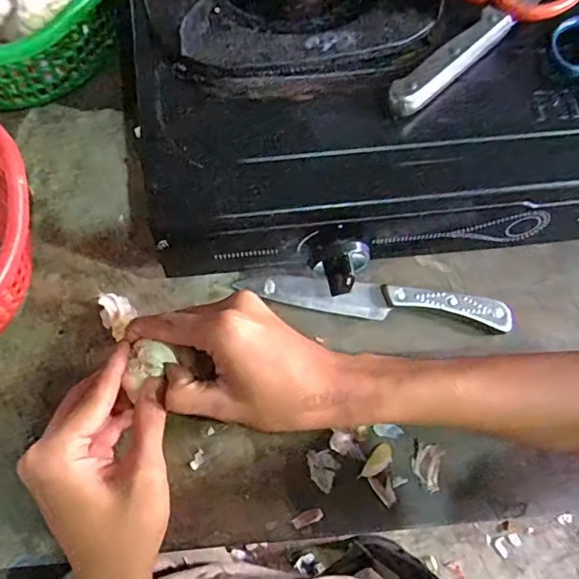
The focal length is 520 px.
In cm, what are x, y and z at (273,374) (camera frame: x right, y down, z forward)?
(-1.0, 5.2, 30.1)

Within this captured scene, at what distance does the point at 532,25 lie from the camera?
15.18 inches

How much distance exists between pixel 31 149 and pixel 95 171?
58 millimetres

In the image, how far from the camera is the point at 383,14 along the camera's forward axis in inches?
15.09

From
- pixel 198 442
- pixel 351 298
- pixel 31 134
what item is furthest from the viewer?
pixel 31 134

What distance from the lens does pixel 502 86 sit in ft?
1.235

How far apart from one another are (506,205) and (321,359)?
0.543ft

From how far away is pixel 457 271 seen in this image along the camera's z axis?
0.421m

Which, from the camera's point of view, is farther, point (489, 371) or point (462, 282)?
point (462, 282)

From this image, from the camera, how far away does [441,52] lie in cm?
36.8

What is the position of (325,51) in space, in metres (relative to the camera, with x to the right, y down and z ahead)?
(0.024, -0.159, 0.369)

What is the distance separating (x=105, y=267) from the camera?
40.1 centimetres

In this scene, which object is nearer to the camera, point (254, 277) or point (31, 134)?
point (254, 277)

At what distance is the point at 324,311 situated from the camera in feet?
1.299

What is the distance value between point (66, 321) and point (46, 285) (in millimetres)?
33

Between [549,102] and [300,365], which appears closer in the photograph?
[300,365]

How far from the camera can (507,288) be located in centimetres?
41.7

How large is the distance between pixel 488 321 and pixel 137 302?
265mm

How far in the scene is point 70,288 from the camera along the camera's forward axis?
0.392 m

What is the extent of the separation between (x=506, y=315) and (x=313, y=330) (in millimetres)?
144

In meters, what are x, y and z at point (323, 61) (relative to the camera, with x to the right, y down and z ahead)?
(0.022, -0.152, 0.369)

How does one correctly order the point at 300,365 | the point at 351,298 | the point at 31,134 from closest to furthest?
1. the point at 300,365
2. the point at 351,298
3. the point at 31,134

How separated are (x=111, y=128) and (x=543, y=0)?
34.5cm
